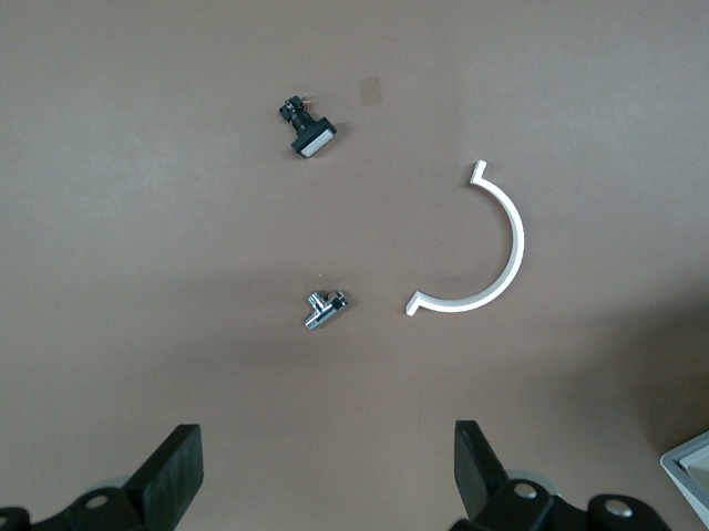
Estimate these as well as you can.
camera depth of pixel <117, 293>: 22 in
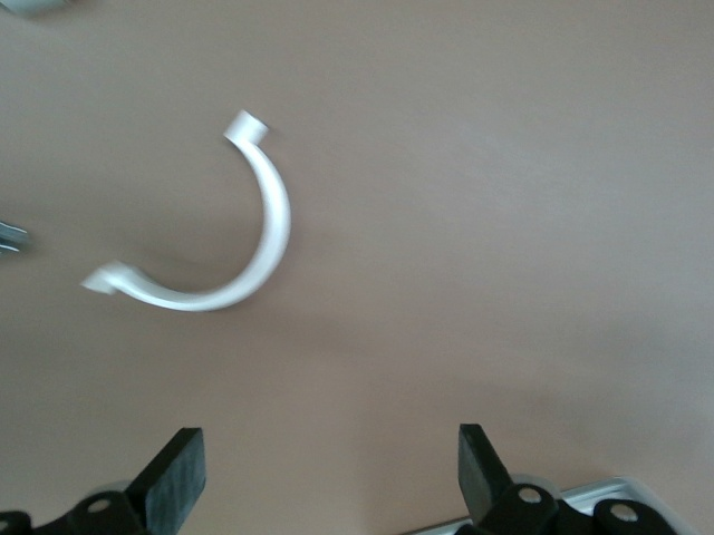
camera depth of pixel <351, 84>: 14 in
